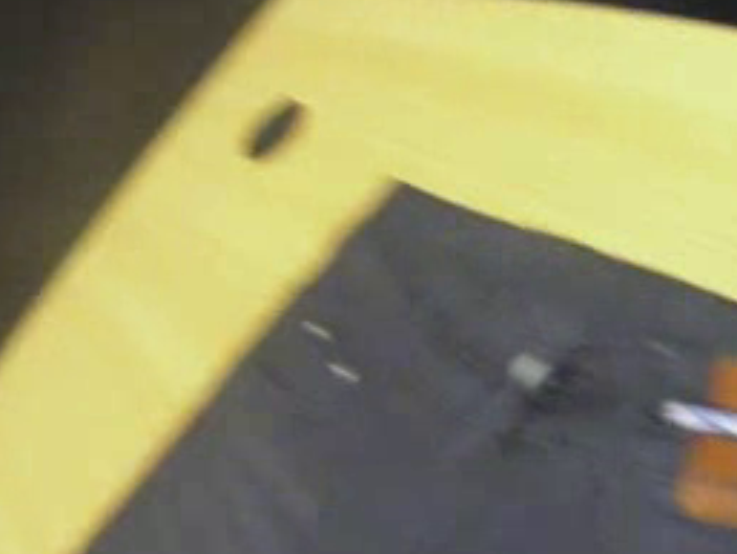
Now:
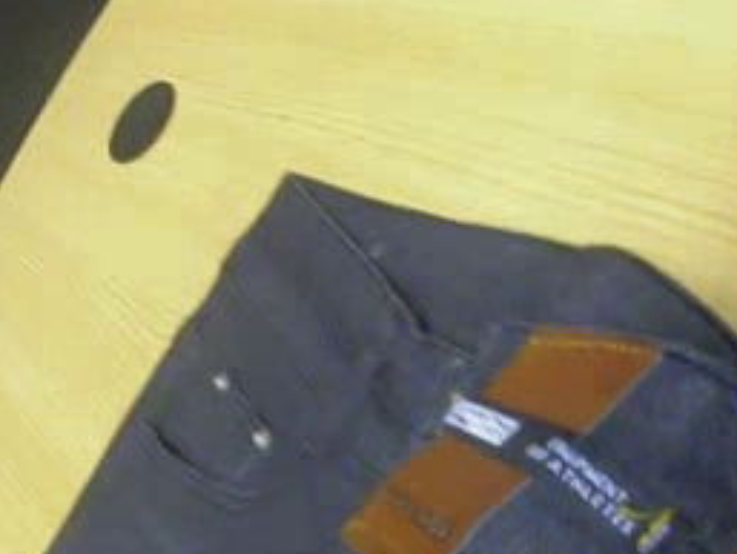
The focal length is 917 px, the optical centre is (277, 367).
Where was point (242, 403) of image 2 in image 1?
[336, 348]
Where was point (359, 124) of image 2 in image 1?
[462, 153]
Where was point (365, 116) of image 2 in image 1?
[468, 146]
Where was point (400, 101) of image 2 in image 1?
[491, 133]
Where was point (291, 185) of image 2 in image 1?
[394, 189]
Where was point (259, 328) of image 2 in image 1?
[358, 294]
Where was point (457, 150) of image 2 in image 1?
[530, 173]
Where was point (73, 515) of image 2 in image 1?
[177, 432]
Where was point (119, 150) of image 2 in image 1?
[248, 149]
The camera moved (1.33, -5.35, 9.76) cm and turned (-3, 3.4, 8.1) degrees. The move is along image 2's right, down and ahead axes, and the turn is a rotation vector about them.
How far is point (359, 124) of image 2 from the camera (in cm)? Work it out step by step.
Same point in image 1: (462, 153)
Lens distortion: too large to triangulate
Depth by eye ~ 38.4 cm
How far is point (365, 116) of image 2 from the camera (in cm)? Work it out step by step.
Same point in image 1: (468, 146)
Lens distortion: too large to triangulate
Depth by eye ~ 38.3 cm
